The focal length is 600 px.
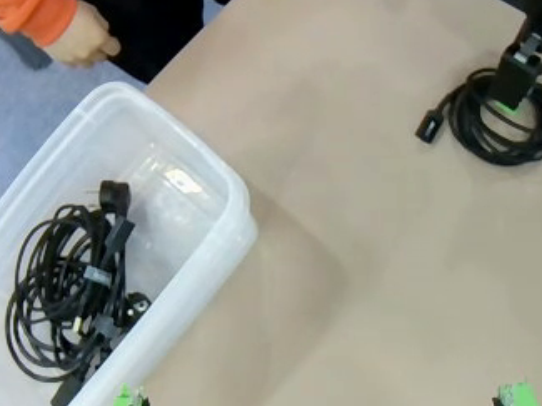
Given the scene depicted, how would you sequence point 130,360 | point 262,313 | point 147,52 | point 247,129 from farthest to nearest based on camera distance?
point 147,52 → point 247,129 → point 262,313 → point 130,360

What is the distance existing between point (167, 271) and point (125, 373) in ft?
0.427

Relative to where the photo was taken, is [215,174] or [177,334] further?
[177,334]

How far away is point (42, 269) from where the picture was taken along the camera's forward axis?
23.97 inches

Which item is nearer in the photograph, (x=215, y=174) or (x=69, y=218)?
(x=215, y=174)

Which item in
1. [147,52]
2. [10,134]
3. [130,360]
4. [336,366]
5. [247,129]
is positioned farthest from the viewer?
[10,134]

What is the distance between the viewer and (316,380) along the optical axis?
0.543 meters

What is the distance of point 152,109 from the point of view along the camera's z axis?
21.23 inches

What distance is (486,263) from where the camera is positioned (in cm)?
52.8

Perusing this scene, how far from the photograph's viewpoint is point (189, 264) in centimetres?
48.6

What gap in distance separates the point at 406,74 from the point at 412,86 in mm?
16

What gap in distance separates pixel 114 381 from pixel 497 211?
15.06 inches

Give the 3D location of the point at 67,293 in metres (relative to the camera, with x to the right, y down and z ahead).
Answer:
(-0.213, 0.091, 0.601)

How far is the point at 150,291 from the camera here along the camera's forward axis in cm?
61.3

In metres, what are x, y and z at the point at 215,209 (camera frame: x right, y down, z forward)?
(-0.057, 0.007, 0.620)

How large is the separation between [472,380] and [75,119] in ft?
1.465

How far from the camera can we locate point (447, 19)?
0.613 metres

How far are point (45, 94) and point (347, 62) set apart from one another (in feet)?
5.198

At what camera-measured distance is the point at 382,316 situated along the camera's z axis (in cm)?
54.2

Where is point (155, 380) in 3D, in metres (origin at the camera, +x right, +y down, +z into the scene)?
(-0.119, 0.177, 0.589)

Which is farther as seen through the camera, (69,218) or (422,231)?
(69,218)

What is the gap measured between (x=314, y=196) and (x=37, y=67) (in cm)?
171.5

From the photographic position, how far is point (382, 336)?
1.760ft
